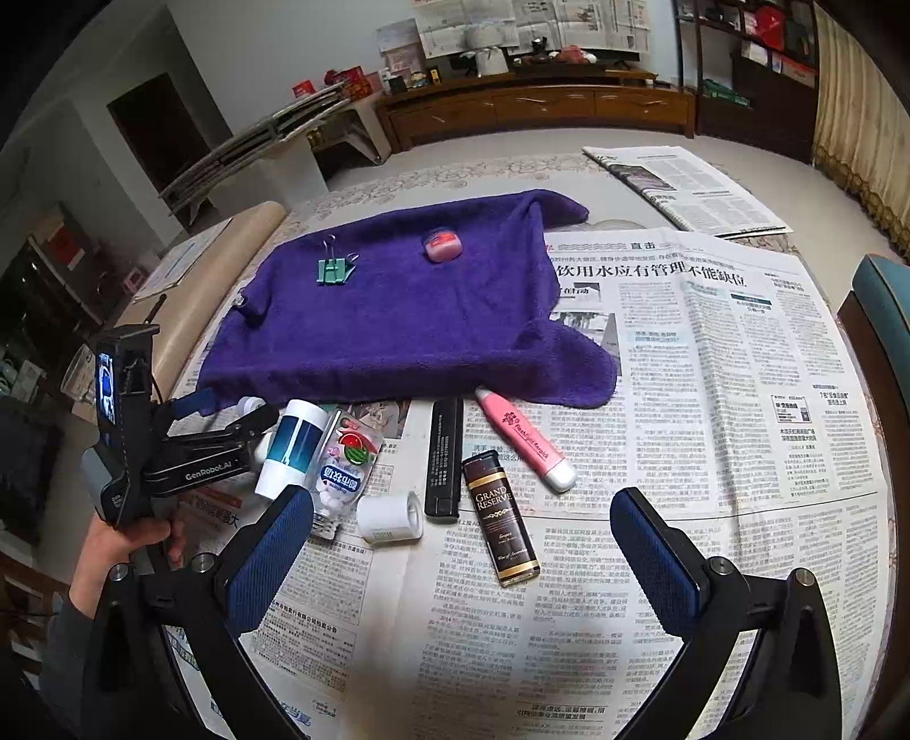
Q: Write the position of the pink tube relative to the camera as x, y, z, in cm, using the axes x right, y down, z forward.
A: (3.0, 2.1, 21.2)
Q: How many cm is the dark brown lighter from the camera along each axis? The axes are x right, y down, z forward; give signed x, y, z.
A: (2.5, 8.1, 17.7)
